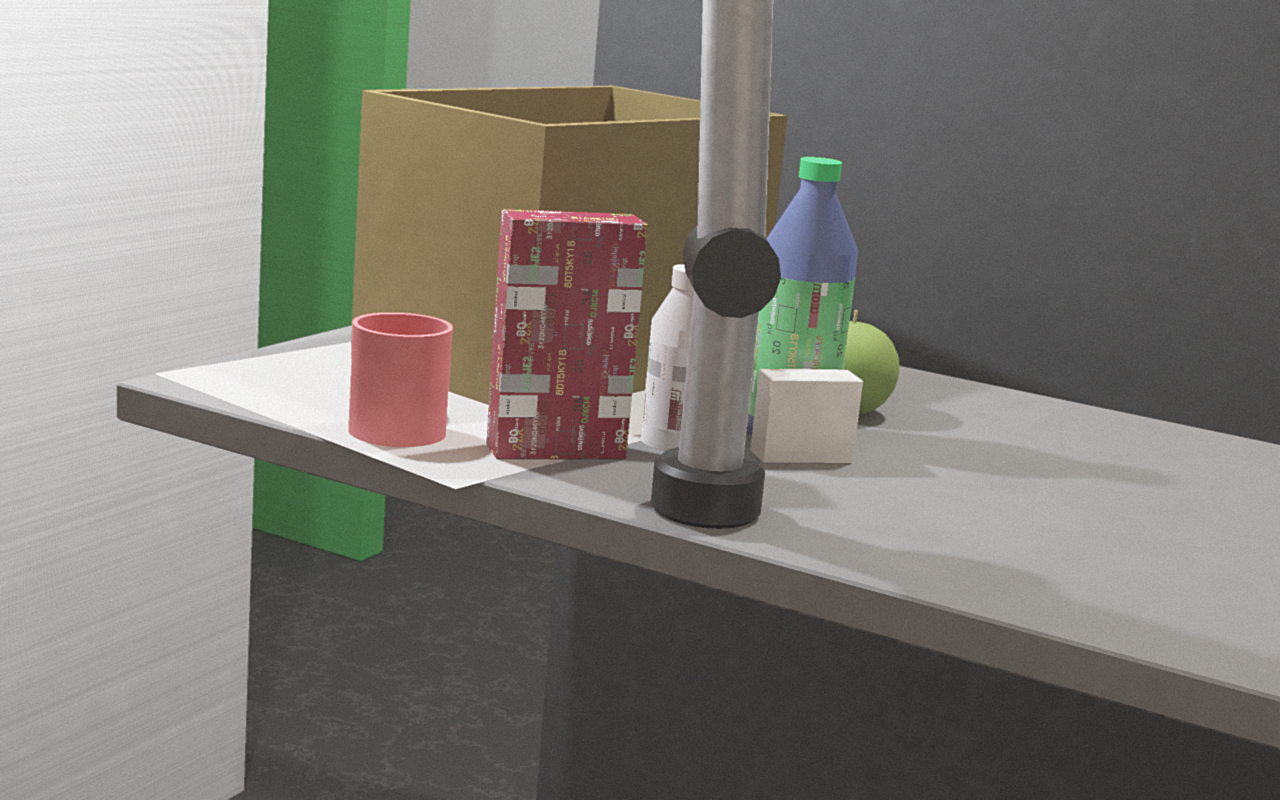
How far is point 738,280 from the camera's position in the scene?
3.533 ft

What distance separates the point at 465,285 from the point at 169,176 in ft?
1.961

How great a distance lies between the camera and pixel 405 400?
3.988 ft

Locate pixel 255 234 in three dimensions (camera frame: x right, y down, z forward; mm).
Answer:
(-426, -184, 1939)

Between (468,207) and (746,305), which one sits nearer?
(746,305)

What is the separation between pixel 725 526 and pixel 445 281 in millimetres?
360

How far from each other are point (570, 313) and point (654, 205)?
8.34 inches

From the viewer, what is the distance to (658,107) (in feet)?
5.148

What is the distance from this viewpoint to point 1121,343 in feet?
5.363

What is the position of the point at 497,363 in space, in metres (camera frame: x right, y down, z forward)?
(-0.099, -0.025, 1.212)

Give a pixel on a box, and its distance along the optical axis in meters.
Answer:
(806,416), 1.261 meters

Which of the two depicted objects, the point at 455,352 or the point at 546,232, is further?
the point at 455,352

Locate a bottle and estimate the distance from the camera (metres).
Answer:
(808, 281), 1.280 metres

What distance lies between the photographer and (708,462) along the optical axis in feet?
3.665

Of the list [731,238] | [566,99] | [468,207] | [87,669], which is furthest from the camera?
[87,669]

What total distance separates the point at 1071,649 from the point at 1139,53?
772 millimetres

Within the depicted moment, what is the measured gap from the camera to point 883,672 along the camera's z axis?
182.2cm

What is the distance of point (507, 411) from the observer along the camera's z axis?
3.963ft

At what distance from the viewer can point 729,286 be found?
107.7 centimetres
